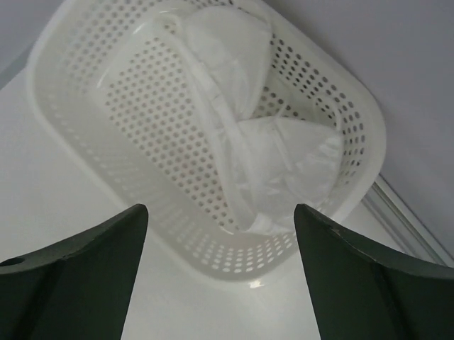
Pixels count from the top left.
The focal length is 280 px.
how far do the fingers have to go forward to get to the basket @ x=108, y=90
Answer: 24.1 cm
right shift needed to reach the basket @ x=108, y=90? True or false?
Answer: false
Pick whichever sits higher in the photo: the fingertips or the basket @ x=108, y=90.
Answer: the basket @ x=108, y=90
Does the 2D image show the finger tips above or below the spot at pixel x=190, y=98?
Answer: below
